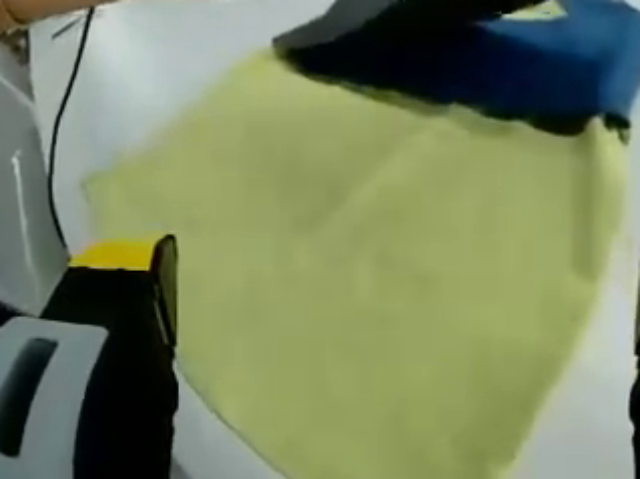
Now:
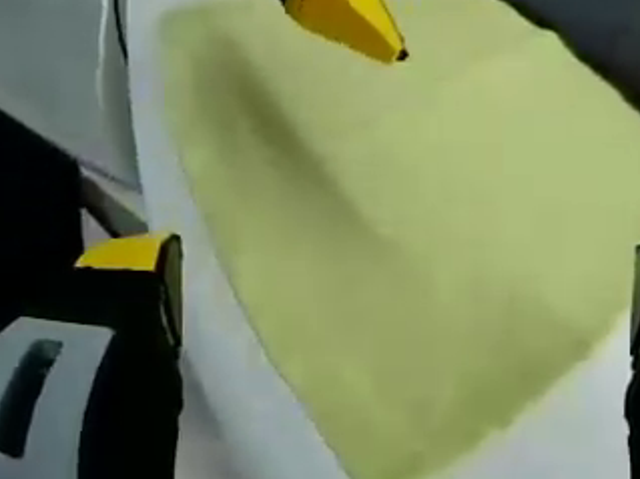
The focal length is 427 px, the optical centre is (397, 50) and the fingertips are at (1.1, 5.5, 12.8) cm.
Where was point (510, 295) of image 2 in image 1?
[469, 345]
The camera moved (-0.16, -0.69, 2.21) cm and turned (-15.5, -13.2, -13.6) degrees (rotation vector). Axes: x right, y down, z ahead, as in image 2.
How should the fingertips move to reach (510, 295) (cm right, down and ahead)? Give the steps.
Match in image 1: (469, 345)
Lens distortion: too large to triangulate
Depth ≈ 14.1 cm
Right of the camera ≈ 4.3 cm
Down from the camera ≈ 9.5 cm
From the fingertips = (right, down, depth) - fingertips = (4.3, 9.5, 14.1) - (1.1, 5.5, 12.8) = (3.2, 4.0, 1.3) cm
Between the fingers? no
